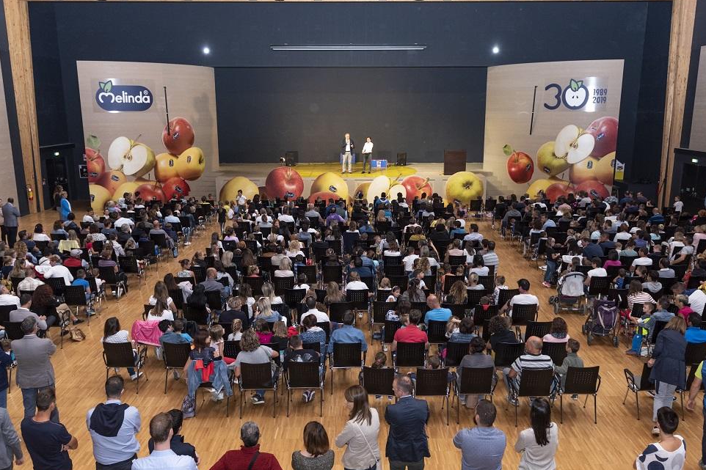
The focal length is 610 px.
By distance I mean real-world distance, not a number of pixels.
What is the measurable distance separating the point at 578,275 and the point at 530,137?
507 inches

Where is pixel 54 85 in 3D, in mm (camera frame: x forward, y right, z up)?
(24070, -11660, 5848)

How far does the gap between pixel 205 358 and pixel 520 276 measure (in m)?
8.62

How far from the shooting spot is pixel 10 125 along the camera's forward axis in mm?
21075

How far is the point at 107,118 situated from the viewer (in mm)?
21407

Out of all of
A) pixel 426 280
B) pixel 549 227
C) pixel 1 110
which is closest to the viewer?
pixel 426 280

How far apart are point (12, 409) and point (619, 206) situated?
15960mm

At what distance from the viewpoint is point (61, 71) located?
24405 millimetres

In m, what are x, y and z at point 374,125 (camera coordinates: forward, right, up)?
(27.92, 0.98, 5.00)

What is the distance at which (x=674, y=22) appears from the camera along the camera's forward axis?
21496 mm

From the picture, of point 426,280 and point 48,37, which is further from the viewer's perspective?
point 48,37

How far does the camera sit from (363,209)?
59.8 feet

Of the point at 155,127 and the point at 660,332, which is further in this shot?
the point at 155,127

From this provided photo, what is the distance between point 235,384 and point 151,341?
1350 mm

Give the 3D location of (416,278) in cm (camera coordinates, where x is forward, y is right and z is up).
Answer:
(993, 103, -70)

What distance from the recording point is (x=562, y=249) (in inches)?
506

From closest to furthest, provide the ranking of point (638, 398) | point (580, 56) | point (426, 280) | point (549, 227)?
point (638, 398), point (426, 280), point (549, 227), point (580, 56)

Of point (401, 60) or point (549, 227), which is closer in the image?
point (549, 227)

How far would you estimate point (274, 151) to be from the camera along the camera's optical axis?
28115mm

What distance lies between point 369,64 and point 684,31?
11114mm

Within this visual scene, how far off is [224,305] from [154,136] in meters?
13.7

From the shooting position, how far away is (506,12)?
77.7 ft

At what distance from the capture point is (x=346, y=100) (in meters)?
27.8
